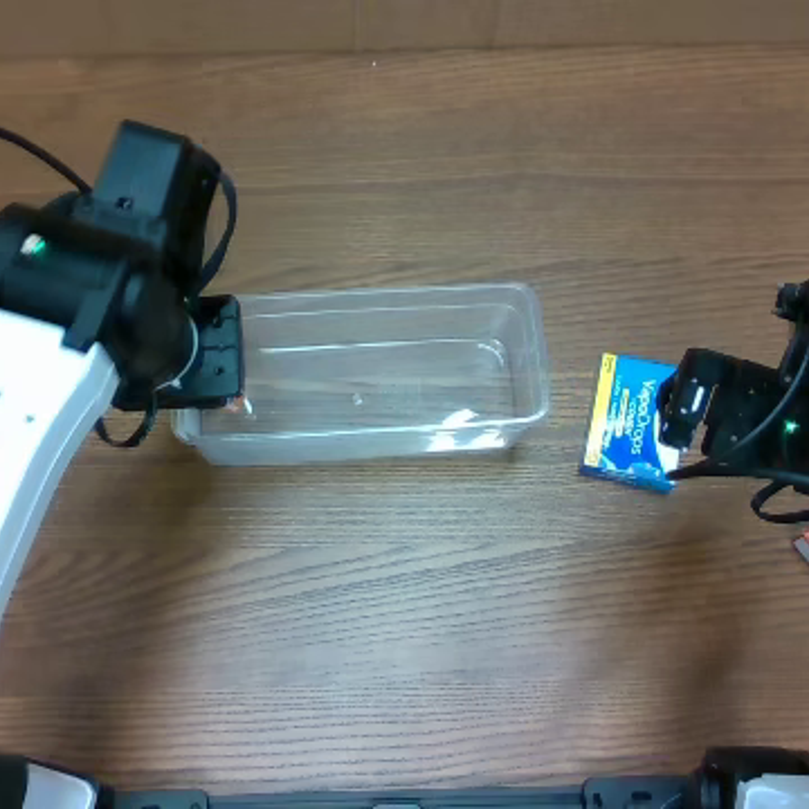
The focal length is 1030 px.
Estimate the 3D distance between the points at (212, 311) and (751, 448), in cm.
35.2
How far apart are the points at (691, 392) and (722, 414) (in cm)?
2.7
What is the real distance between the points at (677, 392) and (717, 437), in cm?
3.9
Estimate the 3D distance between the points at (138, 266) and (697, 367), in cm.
37.8
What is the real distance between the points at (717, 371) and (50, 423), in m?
0.433
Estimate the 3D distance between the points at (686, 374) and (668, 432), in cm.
4.0
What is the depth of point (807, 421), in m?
0.607
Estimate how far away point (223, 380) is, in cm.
63.4
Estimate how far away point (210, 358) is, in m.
0.637
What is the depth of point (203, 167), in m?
0.556
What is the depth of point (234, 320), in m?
0.640
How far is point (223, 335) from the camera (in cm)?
63.9
